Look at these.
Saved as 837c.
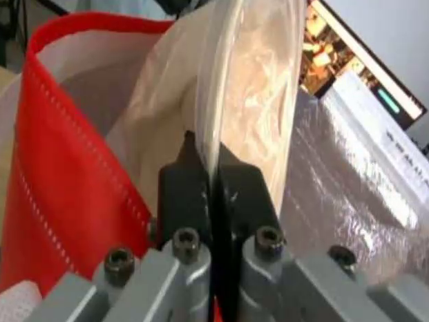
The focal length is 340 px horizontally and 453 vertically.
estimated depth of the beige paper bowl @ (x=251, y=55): 19.3 cm.
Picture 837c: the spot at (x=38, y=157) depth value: 14.0 cm.
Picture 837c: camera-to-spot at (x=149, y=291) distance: 7.8 cm.
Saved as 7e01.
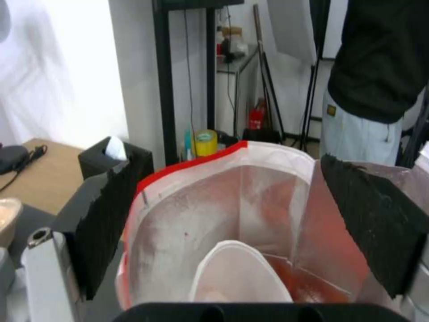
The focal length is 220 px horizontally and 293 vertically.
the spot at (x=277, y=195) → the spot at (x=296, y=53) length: 148.7 cm.
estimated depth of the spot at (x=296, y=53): 157.7 cm.
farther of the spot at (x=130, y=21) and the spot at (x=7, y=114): The spot at (x=7, y=114).
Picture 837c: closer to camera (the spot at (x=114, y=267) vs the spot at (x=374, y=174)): The spot at (x=114, y=267).
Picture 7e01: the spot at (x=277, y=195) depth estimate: 32.7 cm.
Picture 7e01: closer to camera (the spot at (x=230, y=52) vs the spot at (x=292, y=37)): The spot at (x=292, y=37).
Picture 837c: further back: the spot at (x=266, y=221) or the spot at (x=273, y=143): The spot at (x=273, y=143).
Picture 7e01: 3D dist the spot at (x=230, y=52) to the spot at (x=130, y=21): 129.4 cm.
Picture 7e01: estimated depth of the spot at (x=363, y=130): 84.4 cm.
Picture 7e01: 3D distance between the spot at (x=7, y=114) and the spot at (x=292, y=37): 170.4 cm.
